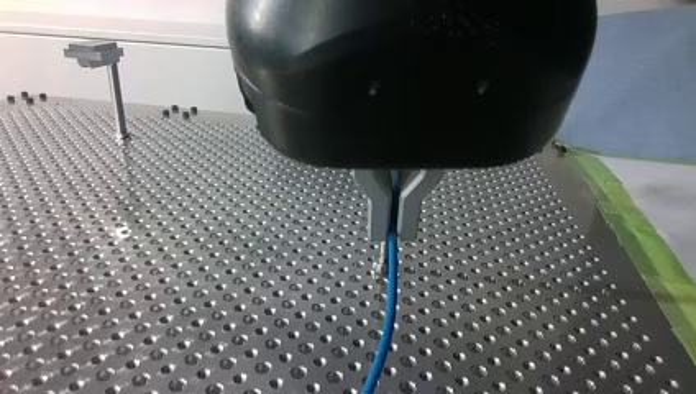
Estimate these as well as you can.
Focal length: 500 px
Q: Estimate how far from the lens the spot at (32, 32) is.
A: around 121.3 centimeters
Q: How far is the perforated table at (164, 288) from where the picture was taken?
A: around 34.0 centimeters
Q: In the actual world, the spot at (219, 325) is how far from the perforated table at (164, 288)?
A: around 5.9 centimeters
Q: Is the spot at (532, 311) or is the spot at (678, 51) the farther one from the camera?
A: the spot at (678, 51)
Q: Give me the range from the camera to the spot at (289, 307).
A: around 33.4 centimeters
Q: 20 centimeters: is the spot at (583, 353) farther than that from the camera? True or false?
A: true
Q: The spot at (56, 240) and the spot at (219, 325): which is further from the camera?
A: the spot at (56, 240)
